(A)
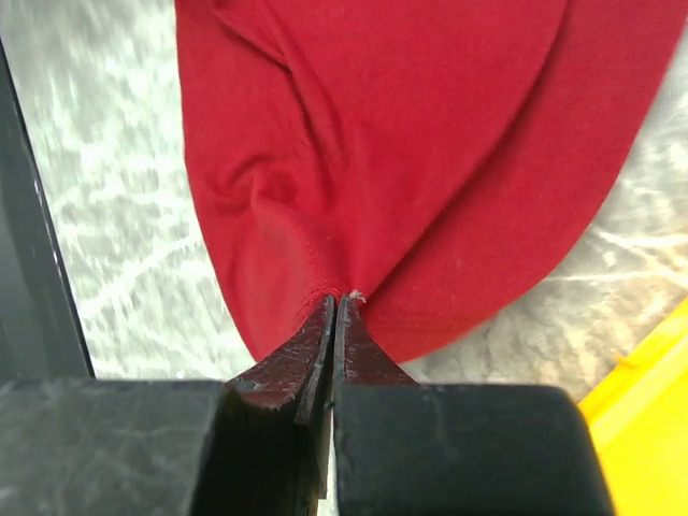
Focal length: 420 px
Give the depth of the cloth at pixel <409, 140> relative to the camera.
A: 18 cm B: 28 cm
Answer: B
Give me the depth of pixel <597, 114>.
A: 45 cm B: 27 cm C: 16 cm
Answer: B
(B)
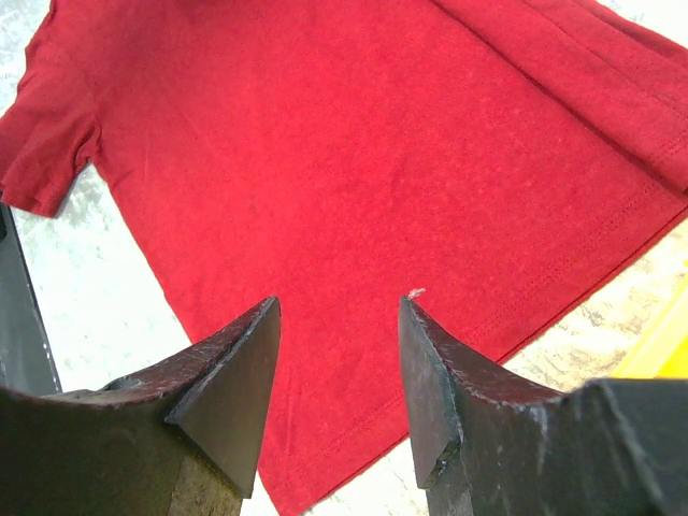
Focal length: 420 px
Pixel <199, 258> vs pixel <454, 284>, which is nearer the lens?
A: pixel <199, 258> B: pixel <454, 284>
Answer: B
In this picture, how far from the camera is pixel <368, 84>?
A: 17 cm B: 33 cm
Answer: B
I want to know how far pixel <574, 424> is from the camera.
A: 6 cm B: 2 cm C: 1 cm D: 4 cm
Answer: D
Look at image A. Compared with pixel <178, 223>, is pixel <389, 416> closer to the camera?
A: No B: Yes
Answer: B
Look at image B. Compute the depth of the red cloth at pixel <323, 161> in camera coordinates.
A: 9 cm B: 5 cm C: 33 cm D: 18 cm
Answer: C
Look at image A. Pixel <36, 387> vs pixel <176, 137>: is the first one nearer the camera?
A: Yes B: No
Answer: A
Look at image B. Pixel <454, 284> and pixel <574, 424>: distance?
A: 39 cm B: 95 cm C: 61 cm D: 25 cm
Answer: D
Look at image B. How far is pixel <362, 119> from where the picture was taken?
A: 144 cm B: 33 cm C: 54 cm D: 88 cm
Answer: B
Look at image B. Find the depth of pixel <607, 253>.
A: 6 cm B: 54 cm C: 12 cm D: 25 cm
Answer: D
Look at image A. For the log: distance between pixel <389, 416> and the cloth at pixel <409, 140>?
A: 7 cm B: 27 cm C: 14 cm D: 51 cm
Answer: B
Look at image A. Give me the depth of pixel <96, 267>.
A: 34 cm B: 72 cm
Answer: A
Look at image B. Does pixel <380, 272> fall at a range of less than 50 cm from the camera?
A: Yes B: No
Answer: A
